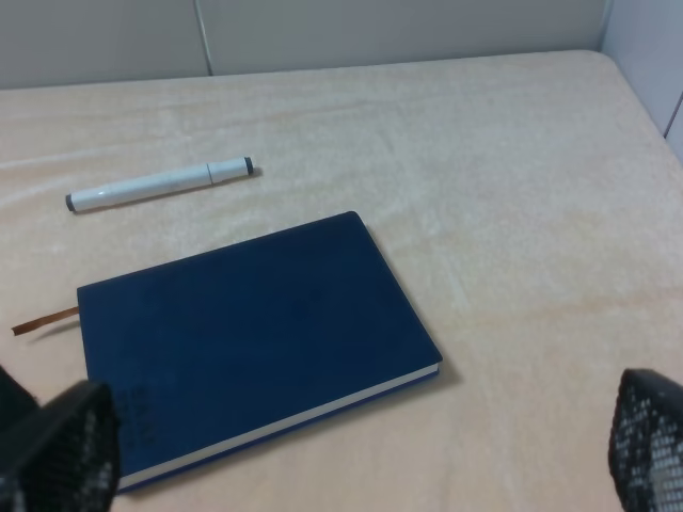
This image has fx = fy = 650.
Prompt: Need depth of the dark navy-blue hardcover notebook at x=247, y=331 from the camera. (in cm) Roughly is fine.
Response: Around 42 centimetres.

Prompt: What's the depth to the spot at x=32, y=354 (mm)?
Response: Around 435 millimetres.

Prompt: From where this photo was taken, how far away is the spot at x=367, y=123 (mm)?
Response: Around 594 millimetres.

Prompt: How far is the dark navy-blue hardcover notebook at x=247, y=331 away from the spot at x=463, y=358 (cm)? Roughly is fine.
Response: Around 14 centimetres.

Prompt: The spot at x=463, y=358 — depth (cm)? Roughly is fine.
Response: Around 43 centimetres.

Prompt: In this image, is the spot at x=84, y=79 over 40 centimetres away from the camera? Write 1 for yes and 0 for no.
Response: 1

